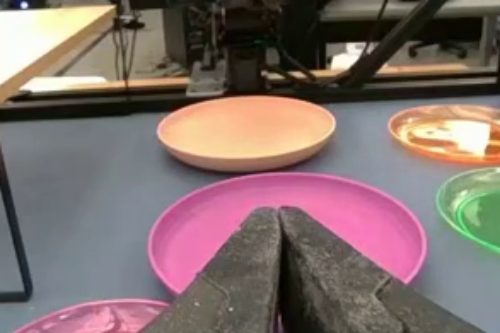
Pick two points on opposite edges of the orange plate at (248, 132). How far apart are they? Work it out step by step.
True size ≈ 18.9 cm
Edges: (157, 134), (331, 134)
Apparent size = 331 - 157 = 174 px
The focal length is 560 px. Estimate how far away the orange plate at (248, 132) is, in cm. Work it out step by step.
Distance from the camera = focal length · true size / apparent size = 560 · 18.9 / 174 = 60.8 cm
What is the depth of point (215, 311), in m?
0.065
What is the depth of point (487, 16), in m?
0.970
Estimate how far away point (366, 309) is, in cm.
6.6
